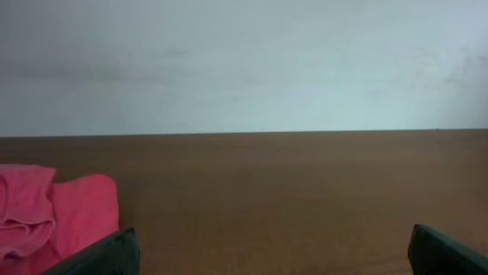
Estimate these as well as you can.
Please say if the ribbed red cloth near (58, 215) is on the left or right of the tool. Left.
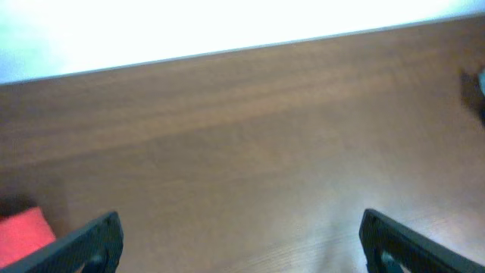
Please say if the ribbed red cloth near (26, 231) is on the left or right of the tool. Left.
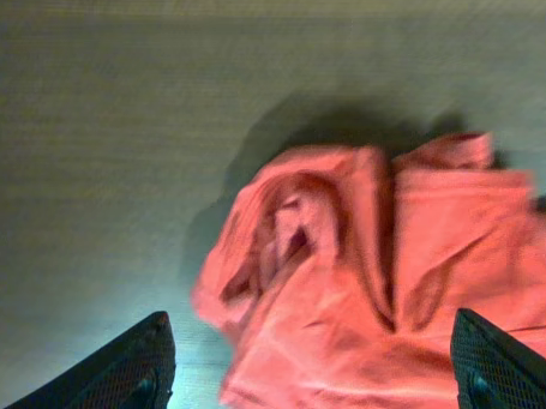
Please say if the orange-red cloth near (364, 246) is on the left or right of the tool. Right.
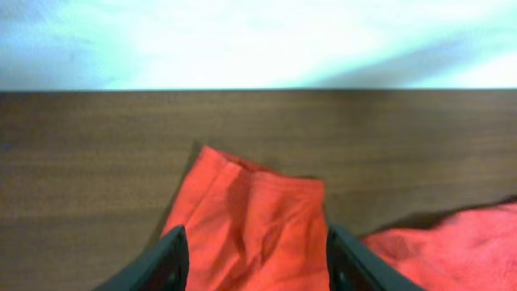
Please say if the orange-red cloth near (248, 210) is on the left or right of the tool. Left.
